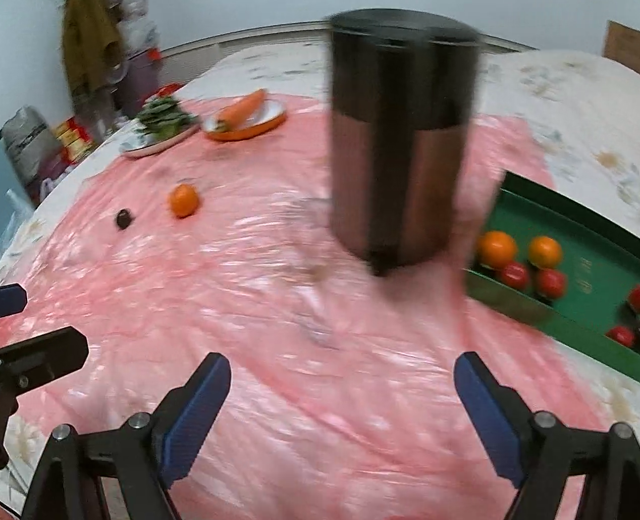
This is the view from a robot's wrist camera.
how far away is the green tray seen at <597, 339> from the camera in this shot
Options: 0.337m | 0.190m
0.190m
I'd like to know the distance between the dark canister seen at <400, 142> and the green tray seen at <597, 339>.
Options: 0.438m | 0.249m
0.249m
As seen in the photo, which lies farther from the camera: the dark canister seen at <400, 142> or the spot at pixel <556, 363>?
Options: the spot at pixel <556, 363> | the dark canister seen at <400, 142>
the spot at pixel <556, 363>
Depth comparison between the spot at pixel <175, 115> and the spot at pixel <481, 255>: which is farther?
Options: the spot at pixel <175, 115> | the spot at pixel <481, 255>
the spot at pixel <175, 115>
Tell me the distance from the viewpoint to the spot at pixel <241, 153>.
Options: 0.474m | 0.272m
0.474m
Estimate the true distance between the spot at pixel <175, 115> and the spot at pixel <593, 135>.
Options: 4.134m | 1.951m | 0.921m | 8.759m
0.921m
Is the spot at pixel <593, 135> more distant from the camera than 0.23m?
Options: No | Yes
Yes
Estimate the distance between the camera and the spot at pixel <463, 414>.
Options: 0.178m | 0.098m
0.178m
